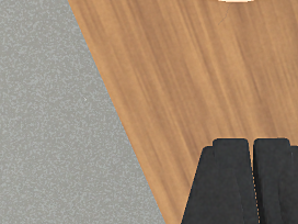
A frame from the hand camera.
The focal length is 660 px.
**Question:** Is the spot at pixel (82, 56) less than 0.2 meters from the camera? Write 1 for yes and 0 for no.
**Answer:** 0

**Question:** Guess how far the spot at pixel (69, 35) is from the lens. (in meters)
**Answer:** 0.323 meters

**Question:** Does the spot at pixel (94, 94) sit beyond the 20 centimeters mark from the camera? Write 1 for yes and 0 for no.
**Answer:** 1

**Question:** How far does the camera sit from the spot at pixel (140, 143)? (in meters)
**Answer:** 0.355 meters

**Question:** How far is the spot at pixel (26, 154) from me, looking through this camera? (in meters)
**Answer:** 0.353 meters

